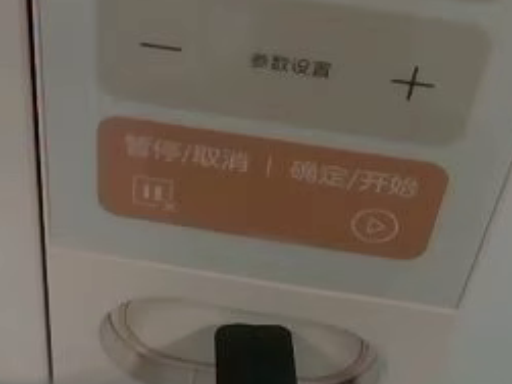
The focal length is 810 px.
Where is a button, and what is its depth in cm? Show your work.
Position in the image: (184, 48)
Edge pixels: (99, 35), (477, 89)
Apparent span = sqrt((477 - 99)^2 + (89 - 35)^2) = 382 px
True span ≈ 6.2 cm
Depth = focal length * true span / apparent span = 810 * 6.2 / 382 = 13.1 cm
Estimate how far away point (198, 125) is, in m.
0.139
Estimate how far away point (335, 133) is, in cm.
13.7
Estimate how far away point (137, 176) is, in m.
0.145
